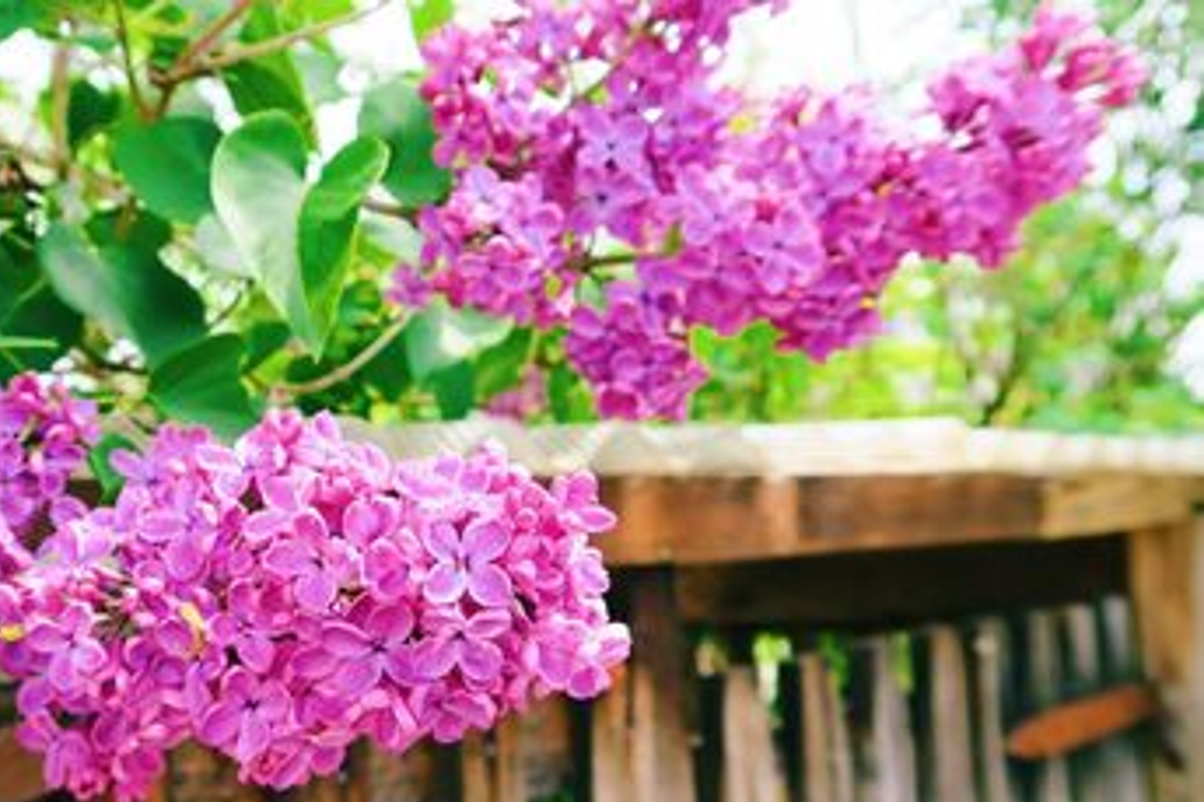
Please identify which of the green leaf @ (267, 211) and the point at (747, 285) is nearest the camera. the green leaf @ (267, 211)
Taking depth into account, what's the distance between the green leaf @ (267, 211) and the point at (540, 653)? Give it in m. about 0.15m
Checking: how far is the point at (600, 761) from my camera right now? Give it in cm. about 91cm
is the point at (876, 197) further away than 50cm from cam yes
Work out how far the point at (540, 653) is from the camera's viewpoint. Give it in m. about 0.58m
